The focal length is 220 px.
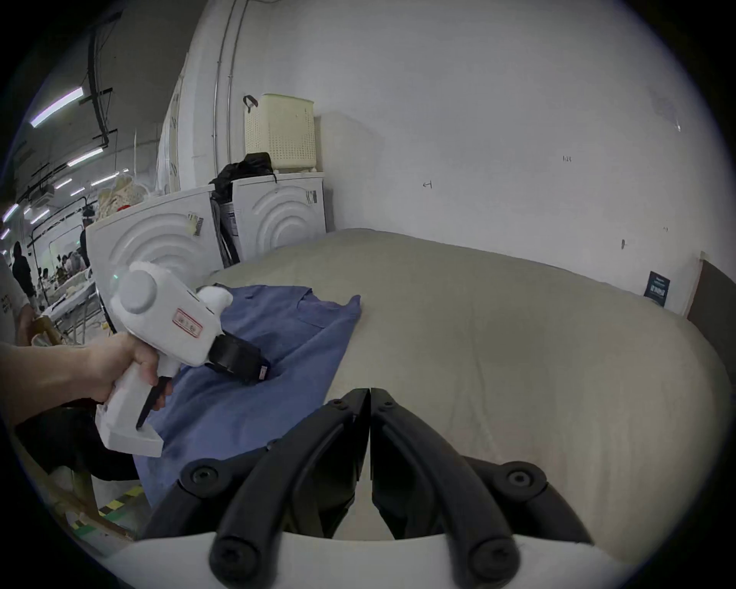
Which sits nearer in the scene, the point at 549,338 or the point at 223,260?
the point at 549,338

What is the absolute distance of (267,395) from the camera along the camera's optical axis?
0.821 ft

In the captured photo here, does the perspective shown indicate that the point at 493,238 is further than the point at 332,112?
No

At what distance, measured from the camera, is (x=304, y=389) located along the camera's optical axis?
10.35 inches

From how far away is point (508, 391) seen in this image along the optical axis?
0.230 metres

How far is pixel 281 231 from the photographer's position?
1.012 metres

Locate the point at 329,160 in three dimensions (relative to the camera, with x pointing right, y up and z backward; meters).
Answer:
(-0.240, 0.844, -1.187)

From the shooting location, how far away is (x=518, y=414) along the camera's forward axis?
0.648 feet

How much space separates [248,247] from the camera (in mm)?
882

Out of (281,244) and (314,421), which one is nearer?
(314,421)

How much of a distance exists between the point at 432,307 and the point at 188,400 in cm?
45.9

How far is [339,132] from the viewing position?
1063 mm

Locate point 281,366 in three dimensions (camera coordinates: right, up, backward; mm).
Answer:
(-128, -106, -297)

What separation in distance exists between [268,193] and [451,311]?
93.8 centimetres

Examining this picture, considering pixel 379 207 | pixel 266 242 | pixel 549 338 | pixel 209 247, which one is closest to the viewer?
pixel 549 338

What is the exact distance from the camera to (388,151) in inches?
38.06

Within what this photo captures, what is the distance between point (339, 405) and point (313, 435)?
0.024 m

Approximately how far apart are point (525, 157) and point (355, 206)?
941 millimetres

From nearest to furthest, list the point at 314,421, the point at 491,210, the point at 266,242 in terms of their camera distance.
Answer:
the point at 314,421 → the point at 491,210 → the point at 266,242

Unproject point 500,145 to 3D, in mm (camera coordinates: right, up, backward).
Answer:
(555, 631, -662)

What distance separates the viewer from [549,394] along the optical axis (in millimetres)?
209

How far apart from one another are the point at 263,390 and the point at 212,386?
89mm

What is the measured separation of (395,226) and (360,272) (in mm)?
629
